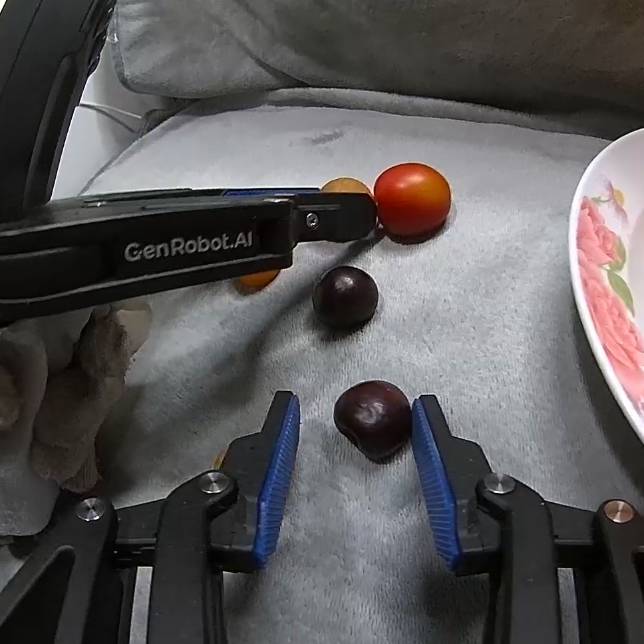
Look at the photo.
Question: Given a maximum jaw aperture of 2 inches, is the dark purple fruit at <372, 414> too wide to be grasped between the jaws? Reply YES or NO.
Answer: NO

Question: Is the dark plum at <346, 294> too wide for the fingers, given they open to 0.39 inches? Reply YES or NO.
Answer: YES

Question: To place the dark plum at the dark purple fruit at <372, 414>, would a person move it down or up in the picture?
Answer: down

